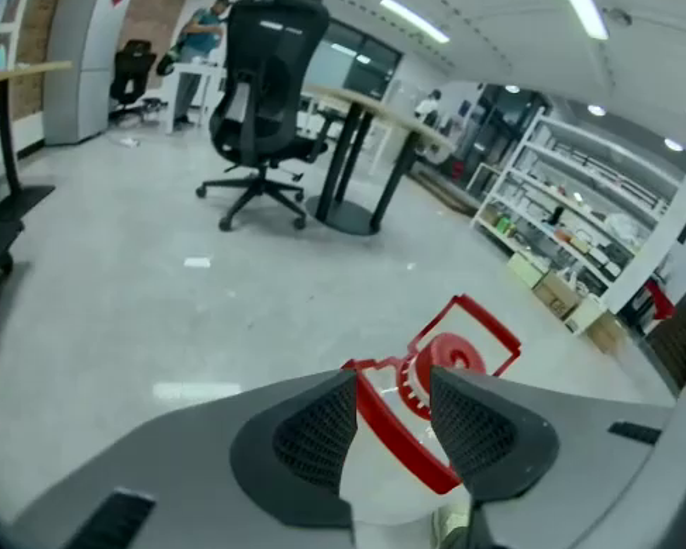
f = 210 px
Pixel (568, 365) further away than pixel (538, 133)? -> no
Give me the direct distance from the office chair at (264, 87) to pixel (452, 225). (Use "absent" if it's out of view.) -> 7.9 ft
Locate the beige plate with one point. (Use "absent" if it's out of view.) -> absent
Say the depth of pixel (233, 199). -> 4.2 ft
Is there a round table in this image? -> yes
